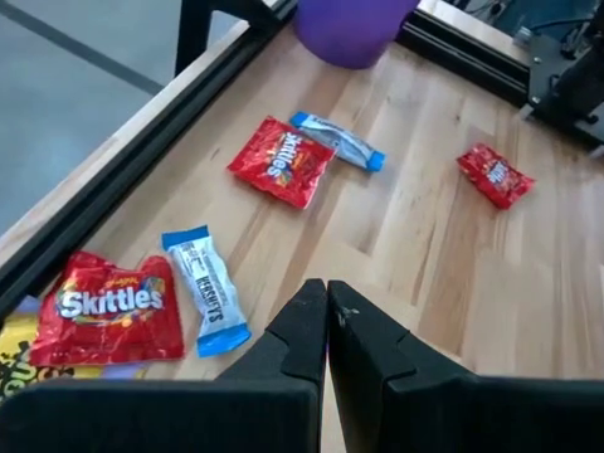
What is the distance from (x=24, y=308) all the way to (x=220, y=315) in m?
0.110

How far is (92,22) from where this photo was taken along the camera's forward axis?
5.438 ft

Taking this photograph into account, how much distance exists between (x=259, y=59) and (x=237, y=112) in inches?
3.46

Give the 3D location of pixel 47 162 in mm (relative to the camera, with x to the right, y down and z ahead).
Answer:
(-796, -198, 1245)

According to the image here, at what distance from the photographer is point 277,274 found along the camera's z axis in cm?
29.8

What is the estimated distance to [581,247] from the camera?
420mm

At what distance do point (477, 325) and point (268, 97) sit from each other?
277 millimetres

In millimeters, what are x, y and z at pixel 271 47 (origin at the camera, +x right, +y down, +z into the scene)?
(-34, -195, 444)

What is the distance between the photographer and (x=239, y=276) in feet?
0.945

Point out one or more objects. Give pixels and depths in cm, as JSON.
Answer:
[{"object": "blue-white candy", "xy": [204, 292], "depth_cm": 25.2}, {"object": "red candy", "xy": [115, 308], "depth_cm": 23.6}]

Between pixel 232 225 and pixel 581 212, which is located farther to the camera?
pixel 581 212

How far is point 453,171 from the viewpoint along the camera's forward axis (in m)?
0.422

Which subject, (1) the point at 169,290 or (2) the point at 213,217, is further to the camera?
(2) the point at 213,217

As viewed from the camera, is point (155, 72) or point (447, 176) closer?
point (447, 176)

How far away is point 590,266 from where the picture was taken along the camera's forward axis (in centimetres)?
40.8

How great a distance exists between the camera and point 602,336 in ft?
1.185

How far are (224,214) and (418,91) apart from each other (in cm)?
30.2

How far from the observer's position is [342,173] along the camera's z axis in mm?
373
